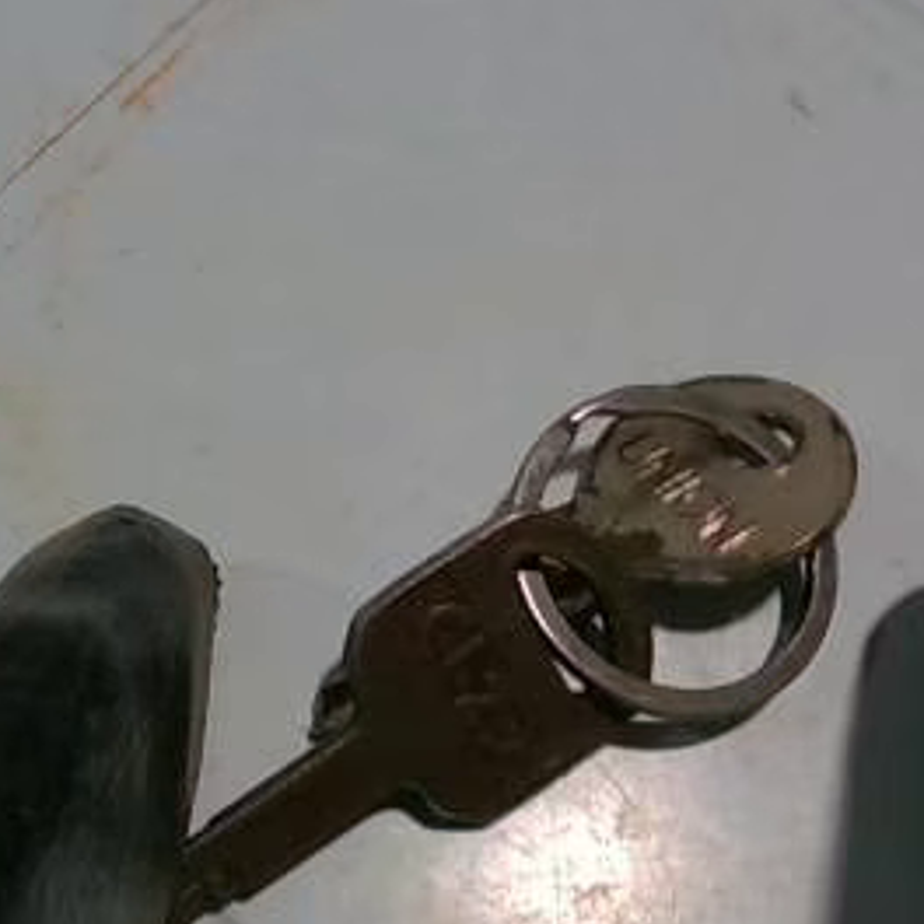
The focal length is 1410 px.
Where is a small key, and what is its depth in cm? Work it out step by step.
Location: (460, 715)
Endpoints: (179, 878), (625, 581)
Span in pixels = sqrt((625 - 179)^2 + (878 - 581)^2) = 536 px
Physical span: about 3.9 cm
Depth = focal length * physical span / span in pixels = 1410 * 3.9 / 536 = 10.3 cm
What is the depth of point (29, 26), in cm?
12.8
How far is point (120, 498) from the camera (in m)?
0.108
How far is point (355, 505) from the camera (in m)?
0.110
